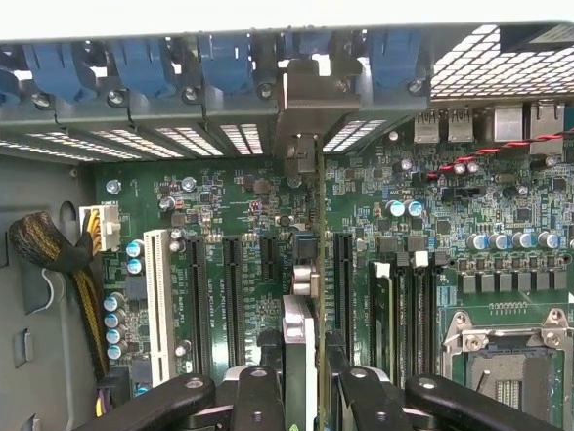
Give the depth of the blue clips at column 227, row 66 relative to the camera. approximately 0.09 meters
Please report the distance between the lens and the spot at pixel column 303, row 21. approximately 0.07 meters
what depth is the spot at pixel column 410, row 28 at approximately 0.07 meters
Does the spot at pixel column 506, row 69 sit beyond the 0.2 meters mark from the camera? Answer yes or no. no
